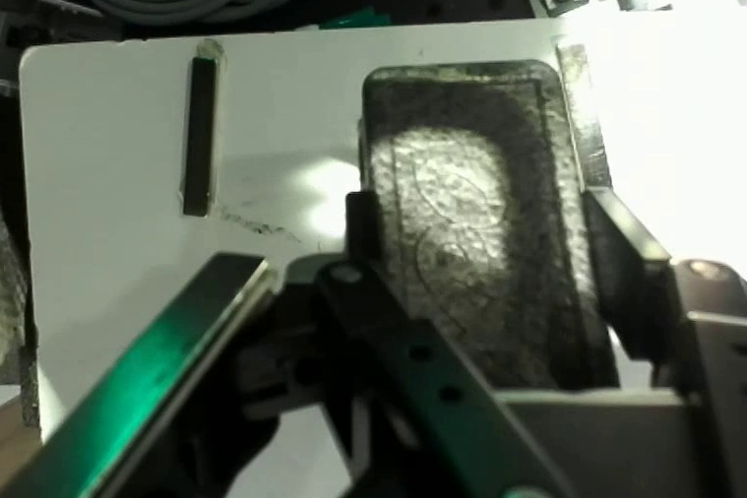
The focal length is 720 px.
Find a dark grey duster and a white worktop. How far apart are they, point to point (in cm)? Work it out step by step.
Dark grey duster: at (477, 216), depth ≈ 15.2 cm
White worktop: at (120, 143), depth ≈ 27.3 cm
Gap across the image ≈ 11.7 cm
Depth gap = 27.3 − 15.2 = 12.1 cm
Total distance = √(gap across the image² + depth gap²) = √(11.7² + 12.1²) = 16.8 cm
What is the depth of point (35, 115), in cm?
27.8
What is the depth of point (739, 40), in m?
0.235
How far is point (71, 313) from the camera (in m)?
0.282
